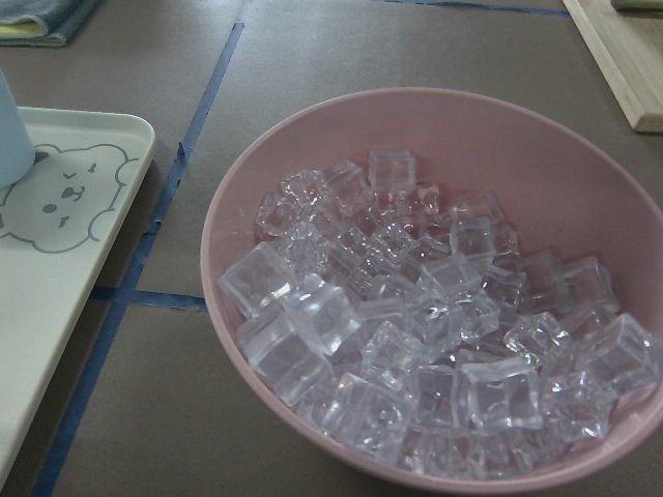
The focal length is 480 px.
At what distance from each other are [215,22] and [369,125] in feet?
1.001

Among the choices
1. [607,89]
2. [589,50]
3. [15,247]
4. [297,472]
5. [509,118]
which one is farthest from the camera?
[589,50]

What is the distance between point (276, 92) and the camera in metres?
0.420

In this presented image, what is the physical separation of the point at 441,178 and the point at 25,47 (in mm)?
423

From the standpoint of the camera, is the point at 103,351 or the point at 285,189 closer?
the point at 285,189

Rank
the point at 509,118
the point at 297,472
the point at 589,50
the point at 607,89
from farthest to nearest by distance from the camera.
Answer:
the point at 589,50 → the point at 607,89 → the point at 509,118 → the point at 297,472

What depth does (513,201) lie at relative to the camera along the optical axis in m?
0.274

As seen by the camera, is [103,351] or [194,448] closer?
[194,448]

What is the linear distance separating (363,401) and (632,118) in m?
0.360

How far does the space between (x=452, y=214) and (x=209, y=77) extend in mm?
277

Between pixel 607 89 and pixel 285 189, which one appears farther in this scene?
pixel 607 89

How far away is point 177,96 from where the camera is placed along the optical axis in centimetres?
41.4

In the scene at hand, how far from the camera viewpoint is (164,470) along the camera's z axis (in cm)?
23.7

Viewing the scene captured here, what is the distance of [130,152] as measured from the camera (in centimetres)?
36.9

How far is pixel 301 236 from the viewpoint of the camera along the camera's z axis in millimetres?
240

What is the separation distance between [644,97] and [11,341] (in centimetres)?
49.8

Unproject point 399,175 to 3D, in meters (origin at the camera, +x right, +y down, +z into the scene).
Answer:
(0.038, -0.043, 0.271)

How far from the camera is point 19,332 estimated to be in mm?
276

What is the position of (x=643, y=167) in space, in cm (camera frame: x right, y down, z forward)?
(24.4, -6.6, 37.6)

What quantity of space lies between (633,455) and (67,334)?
1.019 feet

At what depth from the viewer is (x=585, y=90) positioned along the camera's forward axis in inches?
17.08

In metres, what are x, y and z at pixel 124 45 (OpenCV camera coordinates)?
(-0.198, -0.197, 0.460)

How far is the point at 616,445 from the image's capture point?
0.169 m
